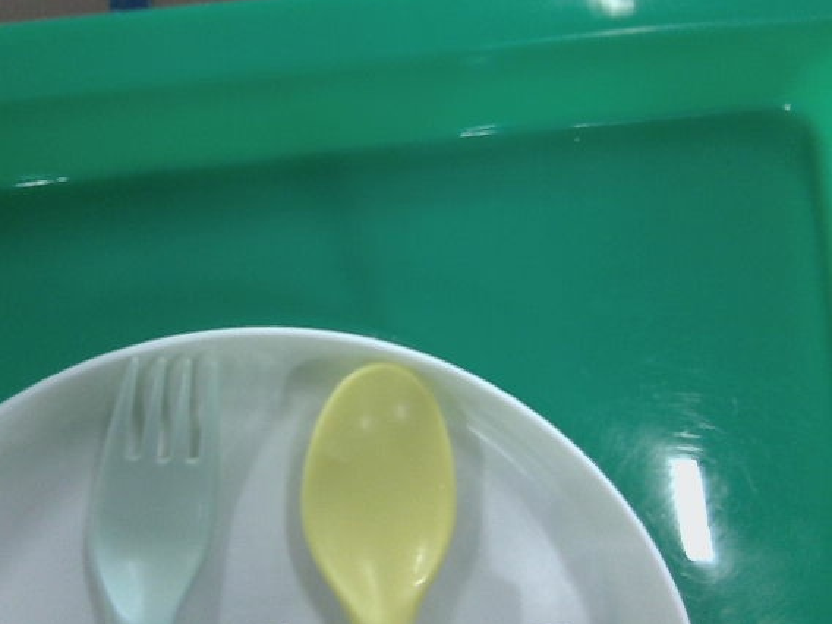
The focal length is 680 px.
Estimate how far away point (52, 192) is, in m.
0.155
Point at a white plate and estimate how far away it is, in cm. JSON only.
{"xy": [28, 528], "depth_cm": 15.5}
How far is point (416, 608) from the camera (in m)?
0.153
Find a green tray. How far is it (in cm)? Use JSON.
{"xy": [481, 233], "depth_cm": 16.2}
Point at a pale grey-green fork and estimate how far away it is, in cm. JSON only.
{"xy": [156, 513], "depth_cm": 15.4}
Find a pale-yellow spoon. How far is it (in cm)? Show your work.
Location: (378, 489)
Endpoints: (301, 502), (456, 502)
Size in pixels = 456 - 301 = 155 px
True size: about 3.5 cm
Distance from the camera = focal length * true size / size in pixels = 680 * 3.5 / 155 = 15.4 cm
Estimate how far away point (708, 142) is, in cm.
16.6
